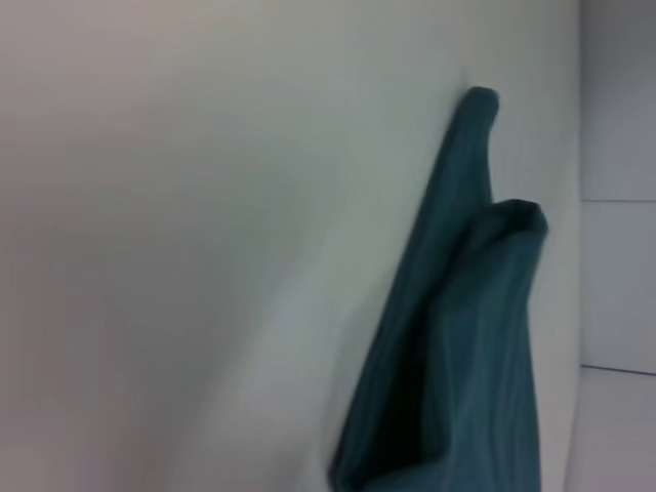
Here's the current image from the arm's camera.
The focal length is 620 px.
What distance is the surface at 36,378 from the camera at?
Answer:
It's 10.1cm away.
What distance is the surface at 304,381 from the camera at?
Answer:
It's 18.3cm away.
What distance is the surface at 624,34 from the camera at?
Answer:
It's 83.6cm away.
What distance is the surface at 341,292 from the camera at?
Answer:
It's 20.4cm away.
